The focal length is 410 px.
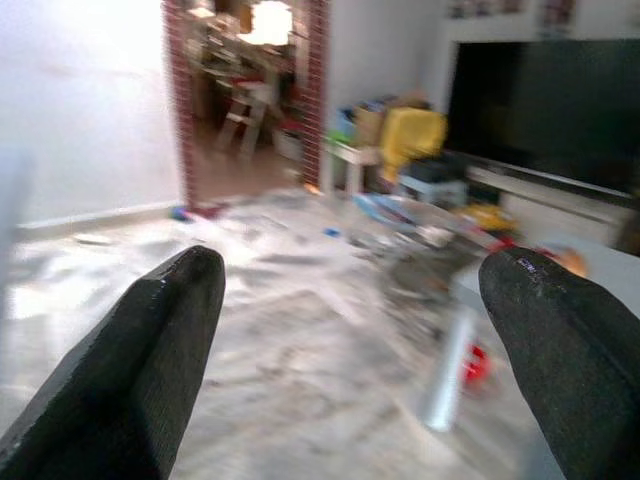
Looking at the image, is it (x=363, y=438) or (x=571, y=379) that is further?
(x=363, y=438)

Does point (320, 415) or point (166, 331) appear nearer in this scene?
point (166, 331)

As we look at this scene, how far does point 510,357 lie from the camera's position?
0.092 m

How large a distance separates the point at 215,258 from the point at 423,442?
1.092 meters

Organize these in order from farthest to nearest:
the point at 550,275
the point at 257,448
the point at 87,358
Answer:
the point at 257,448
the point at 550,275
the point at 87,358

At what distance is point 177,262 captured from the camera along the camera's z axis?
0.299ft

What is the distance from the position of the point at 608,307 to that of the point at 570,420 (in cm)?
2.1

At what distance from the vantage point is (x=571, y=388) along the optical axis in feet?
0.229

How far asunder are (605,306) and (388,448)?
3.541 ft

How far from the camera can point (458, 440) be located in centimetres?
103.2

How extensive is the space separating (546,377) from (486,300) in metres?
0.027

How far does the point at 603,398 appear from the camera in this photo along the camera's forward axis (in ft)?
0.207

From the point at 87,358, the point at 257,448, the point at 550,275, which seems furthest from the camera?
the point at 257,448

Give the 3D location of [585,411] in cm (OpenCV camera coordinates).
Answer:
(4.3, 2.9, 6.6)

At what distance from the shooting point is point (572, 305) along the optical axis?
0.233 feet

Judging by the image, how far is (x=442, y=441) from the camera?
3.373 feet

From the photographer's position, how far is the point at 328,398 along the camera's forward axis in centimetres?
114.6

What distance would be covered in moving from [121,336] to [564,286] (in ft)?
0.253

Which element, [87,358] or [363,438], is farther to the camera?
[363,438]

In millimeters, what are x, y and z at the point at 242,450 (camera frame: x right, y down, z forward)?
(-190, 528, 993)

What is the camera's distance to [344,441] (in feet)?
3.354

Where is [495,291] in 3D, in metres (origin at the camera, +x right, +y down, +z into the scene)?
(0.041, 0.013, 0.096)
